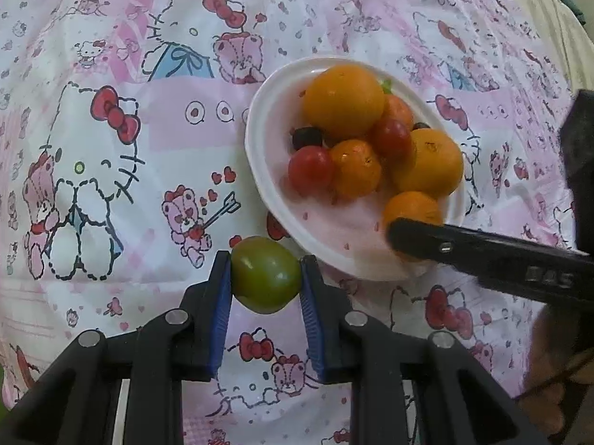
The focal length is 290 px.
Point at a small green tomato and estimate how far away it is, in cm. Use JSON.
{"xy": [266, 281], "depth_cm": 10.6}
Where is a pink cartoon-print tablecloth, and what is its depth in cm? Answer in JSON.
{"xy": [97, 121], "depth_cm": 16.9}
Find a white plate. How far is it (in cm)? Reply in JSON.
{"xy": [258, 150], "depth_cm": 19.5}
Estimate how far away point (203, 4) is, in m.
0.24
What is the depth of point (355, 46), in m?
0.27
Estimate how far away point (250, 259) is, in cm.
11.0
